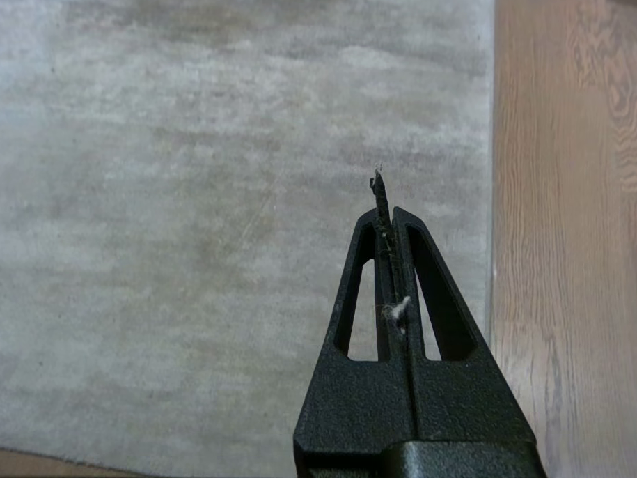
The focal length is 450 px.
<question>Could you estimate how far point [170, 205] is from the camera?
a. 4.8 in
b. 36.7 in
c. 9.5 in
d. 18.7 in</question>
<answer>b</answer>
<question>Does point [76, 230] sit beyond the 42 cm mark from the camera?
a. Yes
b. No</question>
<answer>a</answer>
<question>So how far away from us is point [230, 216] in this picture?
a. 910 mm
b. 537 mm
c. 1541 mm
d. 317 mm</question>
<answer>a</answer>
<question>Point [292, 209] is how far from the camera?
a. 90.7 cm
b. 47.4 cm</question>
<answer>a</answer>
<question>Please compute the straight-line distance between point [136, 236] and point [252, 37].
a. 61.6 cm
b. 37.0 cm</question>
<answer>a</answer>
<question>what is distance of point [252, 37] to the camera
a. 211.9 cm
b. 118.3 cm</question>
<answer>b</answer>
